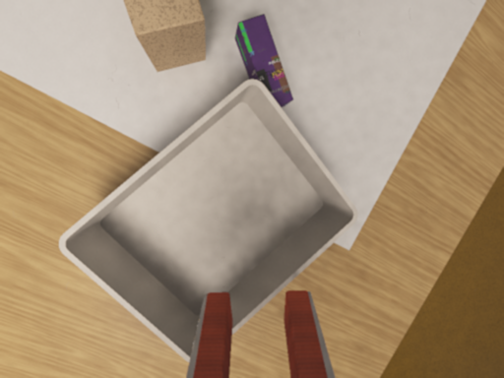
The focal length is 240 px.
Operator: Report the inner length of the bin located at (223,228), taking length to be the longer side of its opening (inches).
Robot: 5.4 inches.
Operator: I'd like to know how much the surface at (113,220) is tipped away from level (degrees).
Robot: 0°.
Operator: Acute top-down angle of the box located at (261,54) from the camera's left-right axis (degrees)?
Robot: 68°.
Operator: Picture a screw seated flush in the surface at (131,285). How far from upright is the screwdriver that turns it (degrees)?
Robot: 90°.
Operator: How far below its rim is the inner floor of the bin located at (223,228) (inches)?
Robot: 1.7 inches.
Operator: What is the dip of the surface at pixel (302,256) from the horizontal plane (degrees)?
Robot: 89°.
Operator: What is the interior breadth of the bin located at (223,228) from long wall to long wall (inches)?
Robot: 4.1 inches.
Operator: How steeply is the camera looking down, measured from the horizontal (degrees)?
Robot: 78°.
